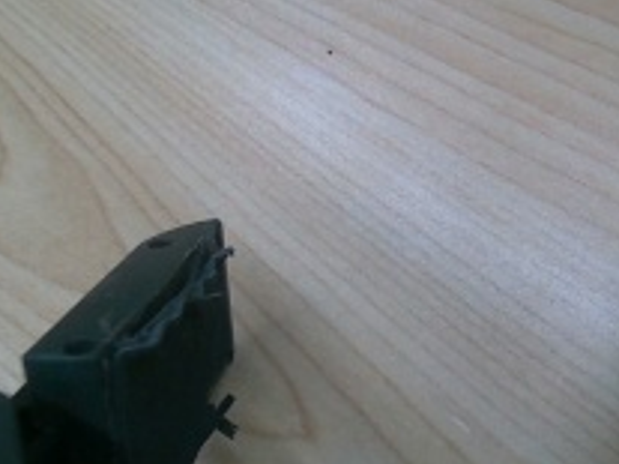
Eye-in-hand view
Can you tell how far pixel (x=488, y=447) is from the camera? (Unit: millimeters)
96 mm from the camera.

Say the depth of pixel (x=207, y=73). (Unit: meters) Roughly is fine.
About 0.14 m from the camera.

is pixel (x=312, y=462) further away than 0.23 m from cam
Nope.

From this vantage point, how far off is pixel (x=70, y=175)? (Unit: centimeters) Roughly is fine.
It's about 13 cm away.

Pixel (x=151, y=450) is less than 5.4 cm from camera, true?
Nope.

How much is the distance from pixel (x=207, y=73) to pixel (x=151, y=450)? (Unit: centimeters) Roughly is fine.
About 9 cm, straight-line.

